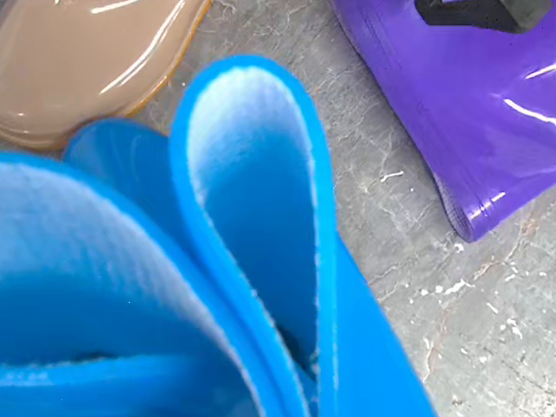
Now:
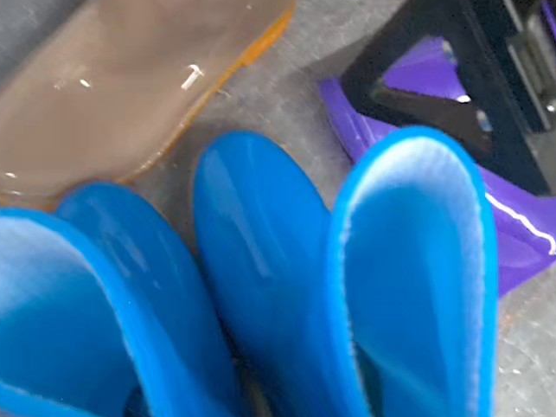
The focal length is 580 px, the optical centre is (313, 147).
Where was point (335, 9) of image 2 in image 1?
out of view
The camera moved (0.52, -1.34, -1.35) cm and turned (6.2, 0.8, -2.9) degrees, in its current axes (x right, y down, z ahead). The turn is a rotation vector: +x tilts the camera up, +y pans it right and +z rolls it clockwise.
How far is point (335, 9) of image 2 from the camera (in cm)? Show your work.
Match in image 1: out of view, so can't triangulate
Depth ≈ 43.8 cm
